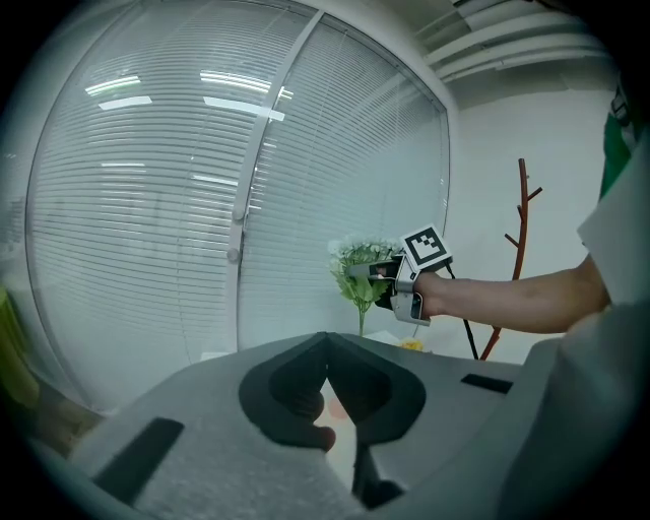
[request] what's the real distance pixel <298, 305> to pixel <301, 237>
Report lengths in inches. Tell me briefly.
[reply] Straight line: 9.1 inches.
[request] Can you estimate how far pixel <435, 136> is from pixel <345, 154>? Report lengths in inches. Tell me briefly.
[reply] Approximately 31.3 inches.
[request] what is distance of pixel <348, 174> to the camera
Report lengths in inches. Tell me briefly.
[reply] About 19.5 inches from the camera.
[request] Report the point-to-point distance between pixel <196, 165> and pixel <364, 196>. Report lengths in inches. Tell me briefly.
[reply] Just about 21.2 inches.
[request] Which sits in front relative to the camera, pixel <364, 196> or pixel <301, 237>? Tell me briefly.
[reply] Pixel <301, 237> is closest.
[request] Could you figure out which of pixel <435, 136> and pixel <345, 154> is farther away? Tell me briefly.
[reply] The farther one is pixel <435, 136>.
